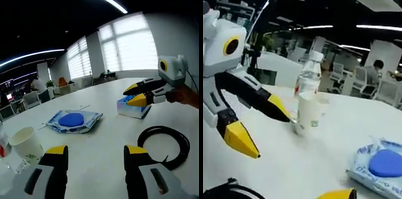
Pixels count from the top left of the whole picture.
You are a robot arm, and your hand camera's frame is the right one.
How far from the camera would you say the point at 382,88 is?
3.155 metres

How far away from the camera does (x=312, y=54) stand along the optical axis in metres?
0.394

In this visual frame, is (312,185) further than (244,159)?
No

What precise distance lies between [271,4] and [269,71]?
1346 millimetres

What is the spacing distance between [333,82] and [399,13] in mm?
2769

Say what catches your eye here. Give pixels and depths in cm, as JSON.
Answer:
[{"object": "flat wipes packet", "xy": [386, 170], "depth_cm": 24.5}]

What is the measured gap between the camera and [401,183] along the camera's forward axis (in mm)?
210

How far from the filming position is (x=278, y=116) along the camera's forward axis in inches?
10.33

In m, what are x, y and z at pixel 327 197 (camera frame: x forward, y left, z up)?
(0.091, -0.010, -0.060)

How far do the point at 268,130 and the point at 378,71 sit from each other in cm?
384.7

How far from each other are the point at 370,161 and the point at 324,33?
555.3 cm

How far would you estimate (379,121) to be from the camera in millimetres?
591

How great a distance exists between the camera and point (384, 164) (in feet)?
0.869

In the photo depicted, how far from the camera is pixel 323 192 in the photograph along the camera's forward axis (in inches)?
8.21

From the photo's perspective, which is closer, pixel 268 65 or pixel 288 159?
pixel 288 159

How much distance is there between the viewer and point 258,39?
91.1cm

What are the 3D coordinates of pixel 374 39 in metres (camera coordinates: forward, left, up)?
(4.482, -2.031, 1.873)

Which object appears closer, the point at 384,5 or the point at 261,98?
the point at 261,98
